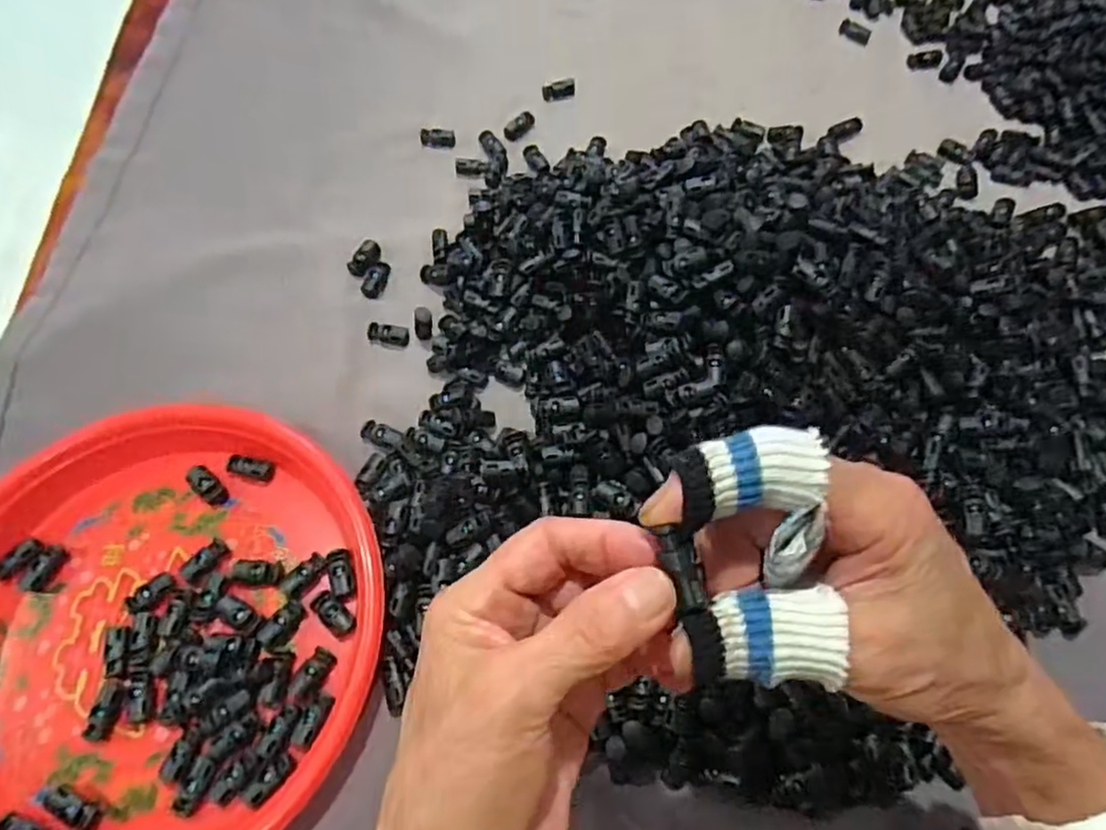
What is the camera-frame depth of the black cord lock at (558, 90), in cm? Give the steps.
Opposite edges: (541, 94), (575, 87)
True size across the line of sight ≈ 2.9 cm
Size in the image = √((575 - 541)² + (94 - 87)²) = 35 px
Focal length ≈ 670 px
Distance = focal length × true size / size in the image = 670 × 2.9 / 35 = 55.5 cm
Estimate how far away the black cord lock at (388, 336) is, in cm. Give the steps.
Opposite edges: (366, 331), (410, 338)
True size across the line of sight ≈ 3.0 cm
Size in the image = √((410 - 366)² + (338 - 331)²) = 45 px
Distance = focal length × true size / size in the image = 670 × 3.0 / 45 = 44.7 cm
